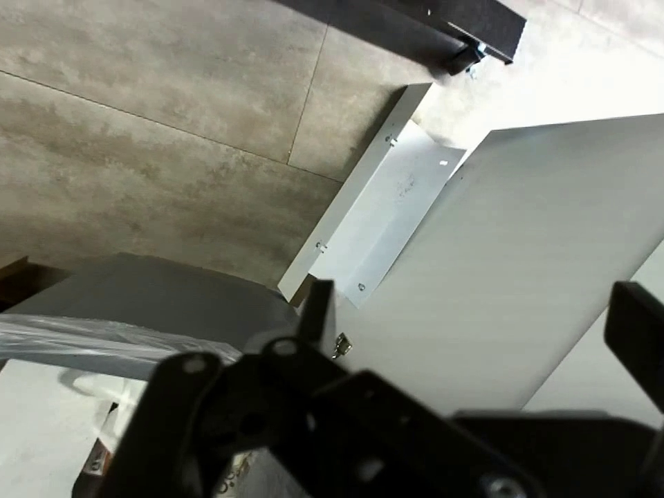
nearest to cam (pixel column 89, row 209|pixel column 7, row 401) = pixel column 7, row 401
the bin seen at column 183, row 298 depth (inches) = 24.6
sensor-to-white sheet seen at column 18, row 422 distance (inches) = 19.3
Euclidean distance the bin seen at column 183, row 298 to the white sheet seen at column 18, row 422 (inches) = 7.9
